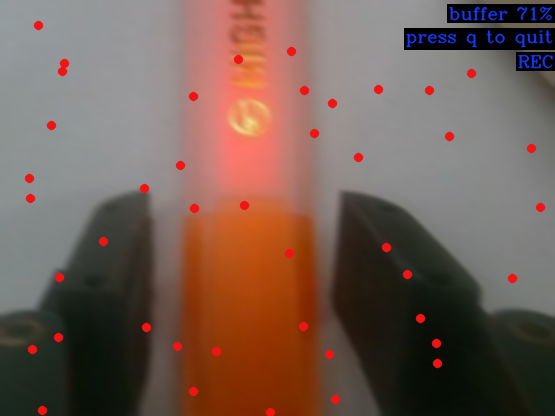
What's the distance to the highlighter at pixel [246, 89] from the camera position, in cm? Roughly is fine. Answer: 11cm.
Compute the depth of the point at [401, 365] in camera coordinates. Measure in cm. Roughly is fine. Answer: 8cm.
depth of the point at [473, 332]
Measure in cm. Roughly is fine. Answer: 7cm.
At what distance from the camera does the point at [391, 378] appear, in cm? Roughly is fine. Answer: 8cm.
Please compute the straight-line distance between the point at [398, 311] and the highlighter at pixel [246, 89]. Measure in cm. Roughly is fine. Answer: 5cm.
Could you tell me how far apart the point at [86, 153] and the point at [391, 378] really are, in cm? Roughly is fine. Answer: 7cm.
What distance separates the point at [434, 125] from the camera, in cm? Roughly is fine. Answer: 13cm.
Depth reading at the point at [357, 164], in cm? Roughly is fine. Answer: 12cm.
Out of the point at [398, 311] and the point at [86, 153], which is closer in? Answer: The point at [398, 311].
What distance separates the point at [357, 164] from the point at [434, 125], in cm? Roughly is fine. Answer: 2cm.
